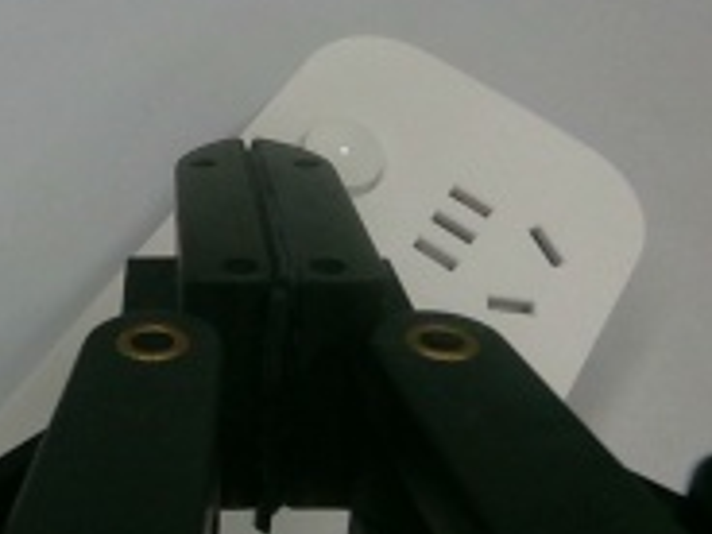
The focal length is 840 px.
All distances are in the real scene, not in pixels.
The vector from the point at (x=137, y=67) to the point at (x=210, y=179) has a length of ten centimetres.
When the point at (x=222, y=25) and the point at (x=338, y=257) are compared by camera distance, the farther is the point at (x=222, y=25).
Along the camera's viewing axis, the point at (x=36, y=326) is fifteen centimetres out.
